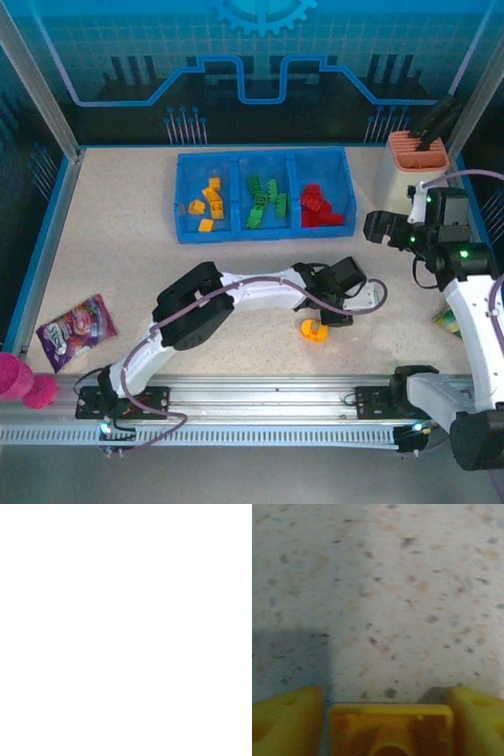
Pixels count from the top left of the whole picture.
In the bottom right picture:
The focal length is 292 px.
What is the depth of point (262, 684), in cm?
10.2
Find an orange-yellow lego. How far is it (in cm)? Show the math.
Position in the image: (391, 727)
Edges: (330, 740), (451, 740)
Apparent size = 451 − 330 = 121 px
True size ≈ 3.4 cm
Distance = focal length × true size / apparent size = 292 × 3.4 / 121 = 8.2 cm
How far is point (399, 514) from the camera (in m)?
0.098
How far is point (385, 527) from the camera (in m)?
0.098
